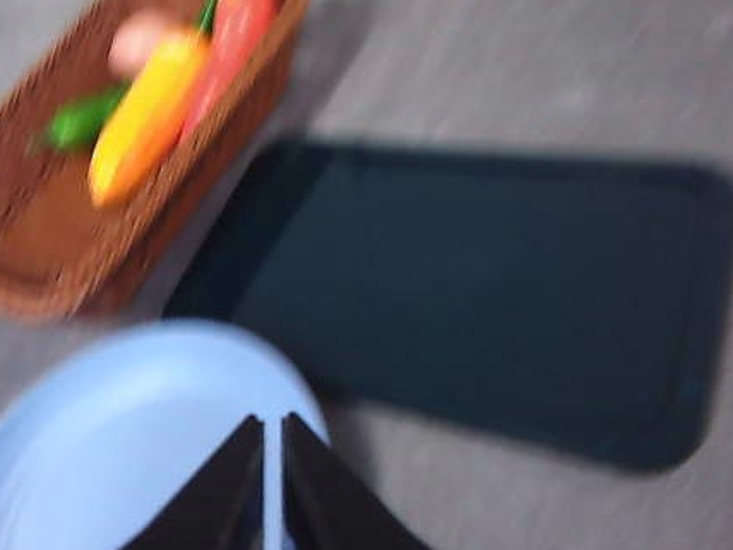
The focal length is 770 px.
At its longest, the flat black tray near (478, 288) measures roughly twenty-seven centimetres.
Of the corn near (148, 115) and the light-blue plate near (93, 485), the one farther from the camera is the corn.
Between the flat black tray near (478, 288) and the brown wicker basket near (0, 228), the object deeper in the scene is the brown wicker basket.
